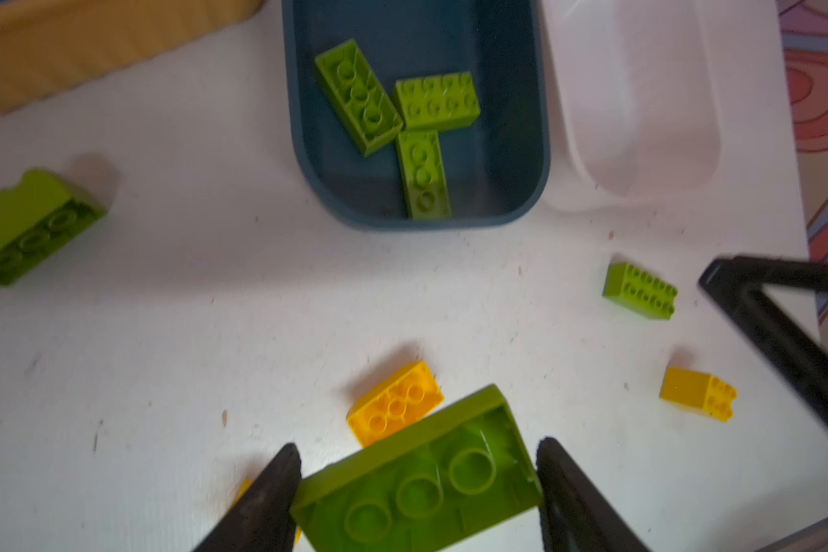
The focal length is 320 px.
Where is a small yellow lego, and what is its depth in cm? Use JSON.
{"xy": [700, 393], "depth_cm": 28.6}
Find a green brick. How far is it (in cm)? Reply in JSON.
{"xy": [445, 479], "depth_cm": 8.4}
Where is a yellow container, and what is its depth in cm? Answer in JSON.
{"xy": [50, 54], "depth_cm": 16.7}
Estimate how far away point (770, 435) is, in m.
0.360
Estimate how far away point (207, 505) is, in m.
0.204
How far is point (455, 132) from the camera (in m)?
0.266
